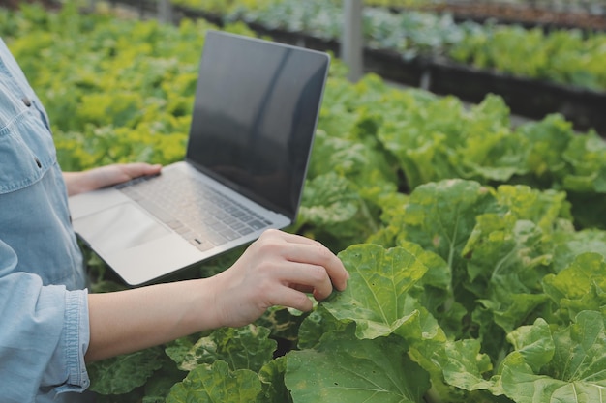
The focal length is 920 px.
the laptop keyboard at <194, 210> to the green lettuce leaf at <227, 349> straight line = 24 centimetres.
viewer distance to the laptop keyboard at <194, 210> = 116 centimetres.
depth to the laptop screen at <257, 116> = 118 centimetres.
